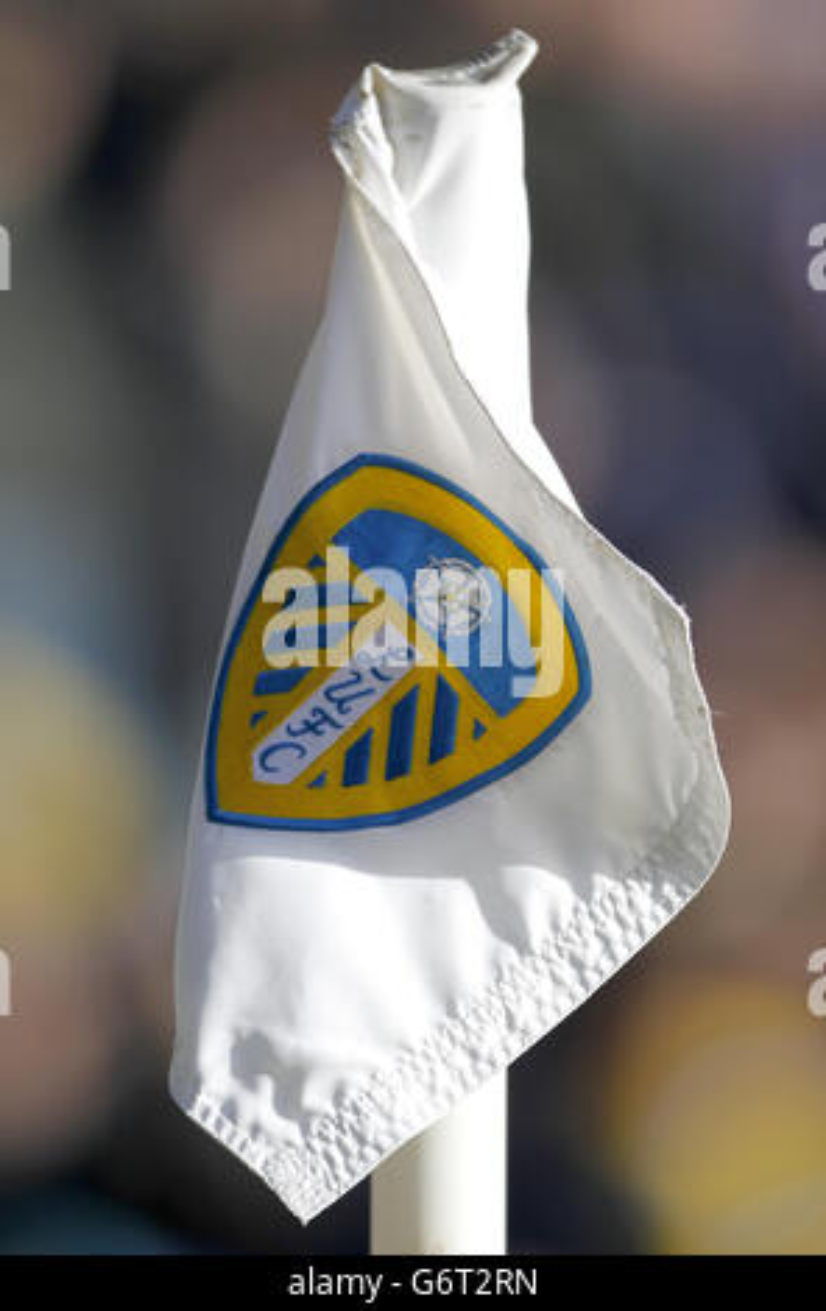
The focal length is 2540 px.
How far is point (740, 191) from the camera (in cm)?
116.1
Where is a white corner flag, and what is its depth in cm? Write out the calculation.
Pixel: (422, 693)
Endpoints: (372, 1170), (481, 57)
Apparent size = √((481 − 372)² + (1170 − 57)²) = 1118 px
True size ≈ 39.0 cm
Depth = focal length × true size / apparent size = 2540 × 39.0 / 1118 = 88.6 cm
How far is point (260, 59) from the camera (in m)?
1.16
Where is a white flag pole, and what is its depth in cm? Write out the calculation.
Pixel: (447, 1184)
Endpoints: (400, 1253), (506, 1072)
Apparent size = √((506 − 400)² + (1253 − 1072)²) = 210 px
True size ≈ 7.7 cm
Depth = focal length × true size / apparent size = 2540 × 7.7 / 210 = 93.1 cm
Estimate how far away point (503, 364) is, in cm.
91.0
